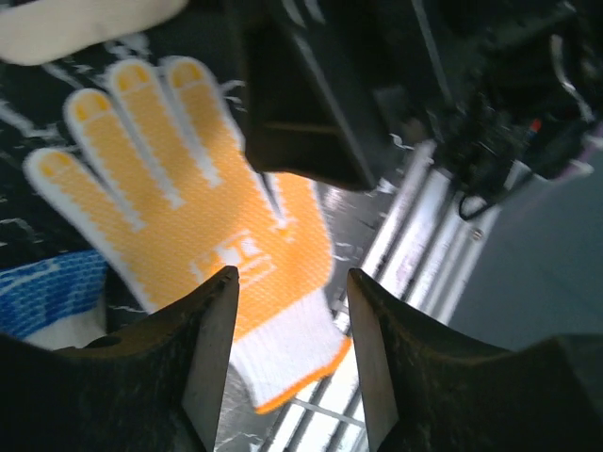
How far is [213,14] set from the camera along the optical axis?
0.24 m

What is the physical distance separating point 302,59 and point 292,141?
5.1 cm

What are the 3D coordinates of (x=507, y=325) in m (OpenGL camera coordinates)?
(0.182, -0.082, -0.313)

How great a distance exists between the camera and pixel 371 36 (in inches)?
4.07

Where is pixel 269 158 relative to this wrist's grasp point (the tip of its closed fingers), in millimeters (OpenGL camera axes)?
(-10, 49, -8)

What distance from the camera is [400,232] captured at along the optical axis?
28.4 centimetres

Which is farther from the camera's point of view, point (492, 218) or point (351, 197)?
point (492, 218)

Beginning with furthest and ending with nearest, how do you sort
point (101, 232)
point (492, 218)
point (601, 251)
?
point (601, 251)
point (492, 218)
point (101, 232)

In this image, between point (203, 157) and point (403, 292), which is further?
point (403, 292)

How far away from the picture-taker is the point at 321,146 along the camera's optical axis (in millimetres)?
134

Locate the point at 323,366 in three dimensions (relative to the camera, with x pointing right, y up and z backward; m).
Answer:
(0.021, -0.097, -0.261)

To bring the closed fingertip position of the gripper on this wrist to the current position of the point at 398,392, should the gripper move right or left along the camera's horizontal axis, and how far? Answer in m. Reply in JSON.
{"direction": "right", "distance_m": 0.022}

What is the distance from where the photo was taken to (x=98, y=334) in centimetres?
19.7

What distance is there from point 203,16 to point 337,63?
180 millimetres

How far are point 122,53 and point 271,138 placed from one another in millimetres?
138

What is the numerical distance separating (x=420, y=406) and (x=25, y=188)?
0.23 m

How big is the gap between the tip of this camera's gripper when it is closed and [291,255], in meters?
0.10

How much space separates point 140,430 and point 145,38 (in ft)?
0.76

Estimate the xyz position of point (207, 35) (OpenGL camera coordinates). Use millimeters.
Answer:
(-56, 125, -236)

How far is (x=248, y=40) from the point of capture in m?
0.11

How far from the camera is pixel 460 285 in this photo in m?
0.30

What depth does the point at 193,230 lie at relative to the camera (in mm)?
224

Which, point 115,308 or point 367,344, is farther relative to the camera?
point 115,308

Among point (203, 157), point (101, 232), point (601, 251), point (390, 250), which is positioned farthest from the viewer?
point (601, 251)

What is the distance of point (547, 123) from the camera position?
1.019ft

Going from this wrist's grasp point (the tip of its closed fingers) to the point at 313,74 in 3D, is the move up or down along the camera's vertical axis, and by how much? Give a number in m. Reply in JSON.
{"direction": "up", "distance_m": 0.057}

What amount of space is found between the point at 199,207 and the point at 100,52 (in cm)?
10.8
